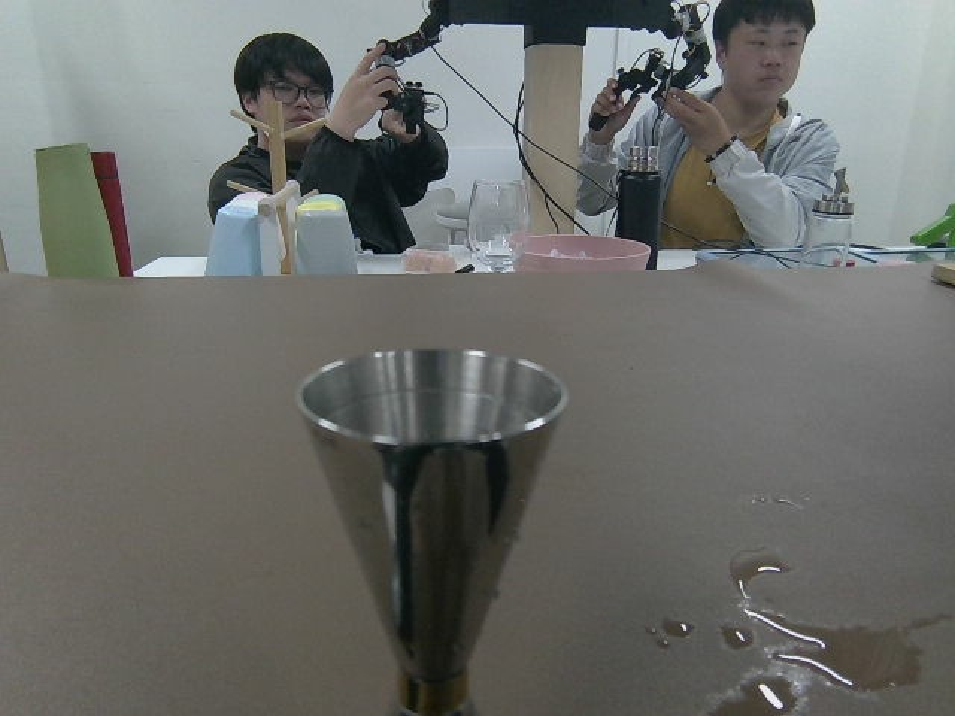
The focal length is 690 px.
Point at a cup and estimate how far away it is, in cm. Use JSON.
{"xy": [499, 209], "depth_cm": 81.4}
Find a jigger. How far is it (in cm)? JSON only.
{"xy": [429, 515], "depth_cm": 10.8}
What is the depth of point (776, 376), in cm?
46.7
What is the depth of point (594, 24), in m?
1.256
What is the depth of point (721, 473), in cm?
33.8
